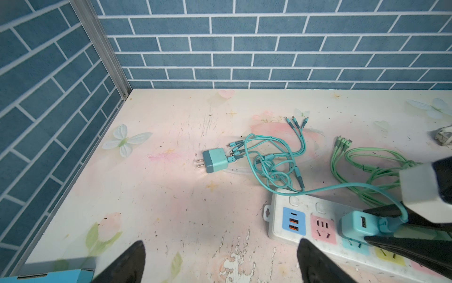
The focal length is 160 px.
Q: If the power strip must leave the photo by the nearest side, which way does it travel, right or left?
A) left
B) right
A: B) right
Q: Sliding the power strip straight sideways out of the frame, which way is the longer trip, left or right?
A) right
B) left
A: B) left
